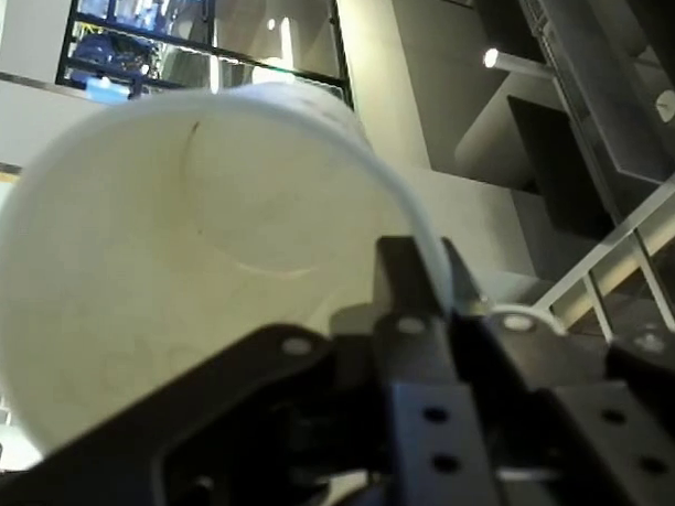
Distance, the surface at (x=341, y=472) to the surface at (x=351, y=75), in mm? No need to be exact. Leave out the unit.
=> 3449
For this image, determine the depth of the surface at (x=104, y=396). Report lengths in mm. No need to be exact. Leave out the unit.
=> 190
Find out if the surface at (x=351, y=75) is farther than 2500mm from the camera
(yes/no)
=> Yes.
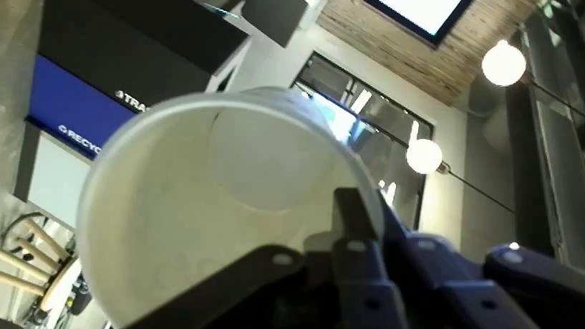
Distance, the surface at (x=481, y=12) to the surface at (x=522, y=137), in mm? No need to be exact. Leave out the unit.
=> 1241
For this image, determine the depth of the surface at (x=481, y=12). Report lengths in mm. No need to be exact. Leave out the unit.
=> 4060
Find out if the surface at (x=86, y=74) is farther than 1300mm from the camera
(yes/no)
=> Yes.
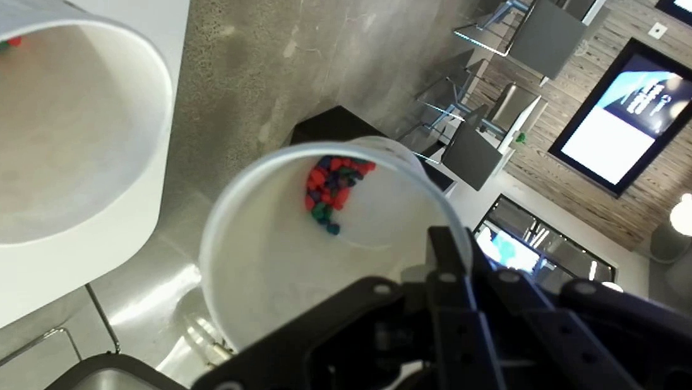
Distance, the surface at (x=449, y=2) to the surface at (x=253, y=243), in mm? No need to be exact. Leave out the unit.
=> 2756
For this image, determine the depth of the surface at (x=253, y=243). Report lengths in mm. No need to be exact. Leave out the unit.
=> 194
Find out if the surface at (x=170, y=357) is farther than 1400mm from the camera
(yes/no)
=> Yes.
